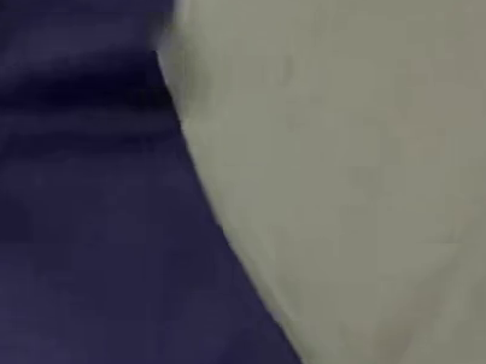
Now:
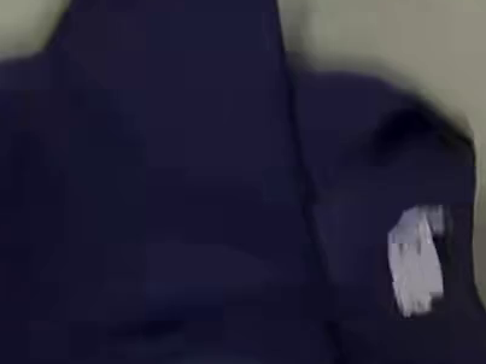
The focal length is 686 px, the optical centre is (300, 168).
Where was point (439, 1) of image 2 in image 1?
out of view
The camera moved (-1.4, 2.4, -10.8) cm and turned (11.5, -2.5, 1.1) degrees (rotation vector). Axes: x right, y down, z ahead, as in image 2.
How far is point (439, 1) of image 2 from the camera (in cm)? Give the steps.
In image 1: out of view, so can't triangulate
Estimated depth ≈ 46.7 cm
